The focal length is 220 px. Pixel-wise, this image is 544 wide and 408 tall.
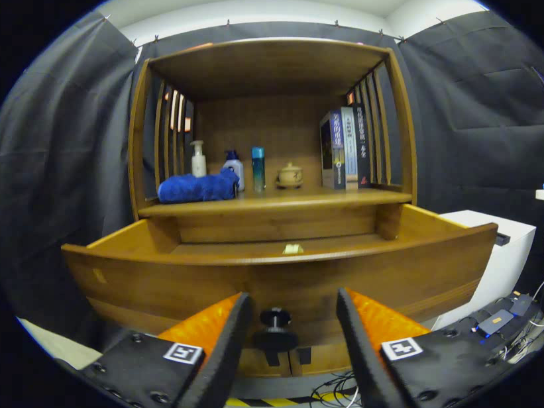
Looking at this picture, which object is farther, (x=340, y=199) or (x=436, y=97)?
(x=436, y=97)

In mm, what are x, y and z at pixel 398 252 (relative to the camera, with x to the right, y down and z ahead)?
(93, 41, 138)

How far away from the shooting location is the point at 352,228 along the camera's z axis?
510 mm

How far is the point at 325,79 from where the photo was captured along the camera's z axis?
536 mm

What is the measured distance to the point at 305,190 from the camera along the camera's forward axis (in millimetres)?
587

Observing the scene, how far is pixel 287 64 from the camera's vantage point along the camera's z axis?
44.8cm

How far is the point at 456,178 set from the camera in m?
0.935

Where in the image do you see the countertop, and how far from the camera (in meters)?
(274, 201), 0.409 meters

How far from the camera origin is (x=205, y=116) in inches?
27.14

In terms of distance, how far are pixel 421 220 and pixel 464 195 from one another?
1.042 metres

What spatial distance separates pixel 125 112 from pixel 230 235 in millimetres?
1085

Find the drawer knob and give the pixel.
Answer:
(275, 326)

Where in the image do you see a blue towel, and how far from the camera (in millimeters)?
[198, 187], 438 millimeters

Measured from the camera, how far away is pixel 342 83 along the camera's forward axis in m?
0.560

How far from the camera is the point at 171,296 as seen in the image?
155 mm

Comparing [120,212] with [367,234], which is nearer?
[367,234]

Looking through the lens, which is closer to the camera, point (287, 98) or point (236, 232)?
point (236, 232)

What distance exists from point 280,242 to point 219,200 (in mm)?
185

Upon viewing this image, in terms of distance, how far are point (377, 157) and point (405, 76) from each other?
4.207 feet

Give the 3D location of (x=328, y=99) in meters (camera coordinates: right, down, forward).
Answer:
(0.196, -0.439, 0.680)
